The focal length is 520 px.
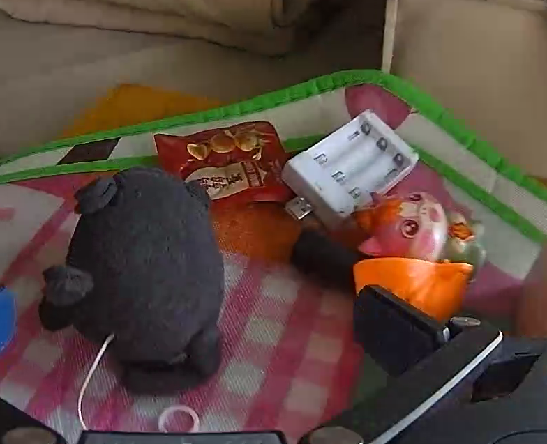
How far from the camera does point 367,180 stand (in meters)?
0.297

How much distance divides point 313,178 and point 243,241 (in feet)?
0.168

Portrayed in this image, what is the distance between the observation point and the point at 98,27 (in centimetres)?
60.2

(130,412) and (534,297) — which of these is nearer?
(130,412)

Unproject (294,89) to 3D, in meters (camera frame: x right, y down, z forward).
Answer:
(0.016, -0.093, 0.359)

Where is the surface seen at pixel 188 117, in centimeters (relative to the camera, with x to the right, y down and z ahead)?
(-6.0, -7.4, 36.0)

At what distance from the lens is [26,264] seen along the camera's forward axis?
259mm

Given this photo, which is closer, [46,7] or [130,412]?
[130,412]

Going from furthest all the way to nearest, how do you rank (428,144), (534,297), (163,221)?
(428,144), (534,297), (163,221)

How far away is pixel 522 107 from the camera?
0.311 metres

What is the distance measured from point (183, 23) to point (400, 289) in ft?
1.484

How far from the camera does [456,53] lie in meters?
0.305

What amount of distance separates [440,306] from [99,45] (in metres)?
0.525

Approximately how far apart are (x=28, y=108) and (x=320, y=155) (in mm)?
362

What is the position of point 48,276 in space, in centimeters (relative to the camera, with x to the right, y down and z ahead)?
(-8.3, 2.2, 18.0)

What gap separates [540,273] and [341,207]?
112 mm

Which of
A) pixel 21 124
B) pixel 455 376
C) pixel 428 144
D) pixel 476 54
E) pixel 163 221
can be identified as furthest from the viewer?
pixel 21 124

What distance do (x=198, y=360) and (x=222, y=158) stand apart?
0.137 m

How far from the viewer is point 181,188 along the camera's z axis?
22.4 cm

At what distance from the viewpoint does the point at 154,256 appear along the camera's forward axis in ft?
0.647

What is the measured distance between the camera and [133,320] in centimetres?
19.3

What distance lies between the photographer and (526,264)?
0.903ft

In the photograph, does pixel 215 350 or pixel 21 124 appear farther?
pixel 21 124
